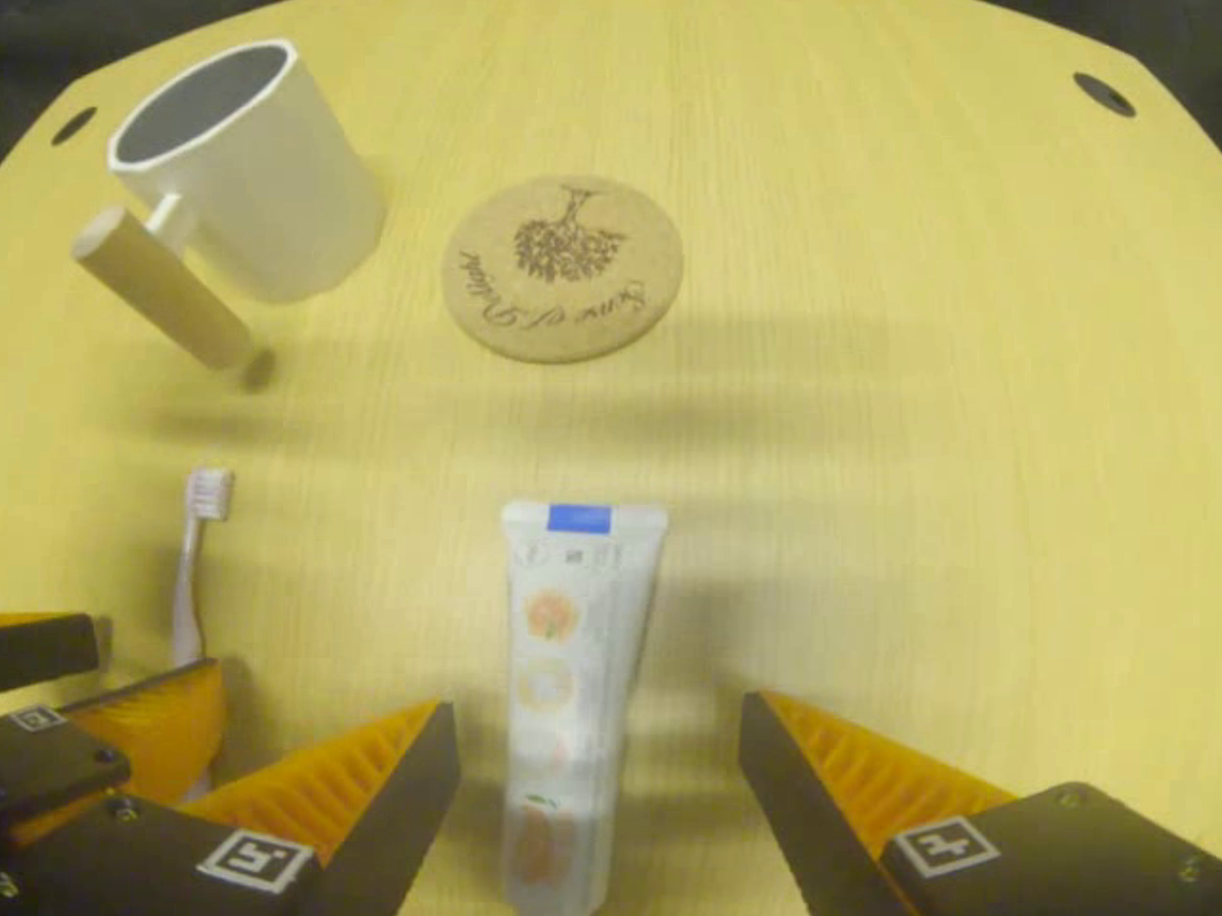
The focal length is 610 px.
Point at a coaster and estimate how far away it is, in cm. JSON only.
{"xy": [567, 249], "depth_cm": 22.0}
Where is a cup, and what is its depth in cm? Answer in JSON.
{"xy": [228, 153], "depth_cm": 14.1}
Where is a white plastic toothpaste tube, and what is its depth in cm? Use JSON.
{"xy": [584, 545], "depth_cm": 17.5}
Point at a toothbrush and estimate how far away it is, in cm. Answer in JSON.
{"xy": [211, 482], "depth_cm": 19.5}
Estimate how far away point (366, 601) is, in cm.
18.6
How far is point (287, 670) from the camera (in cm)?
17.9
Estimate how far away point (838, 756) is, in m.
0.107
